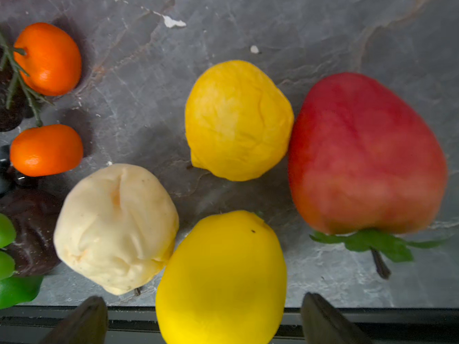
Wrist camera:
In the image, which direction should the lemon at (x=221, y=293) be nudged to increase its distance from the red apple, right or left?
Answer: Left
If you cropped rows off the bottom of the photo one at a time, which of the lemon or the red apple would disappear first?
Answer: The lemon
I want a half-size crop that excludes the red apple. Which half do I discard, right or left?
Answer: Right
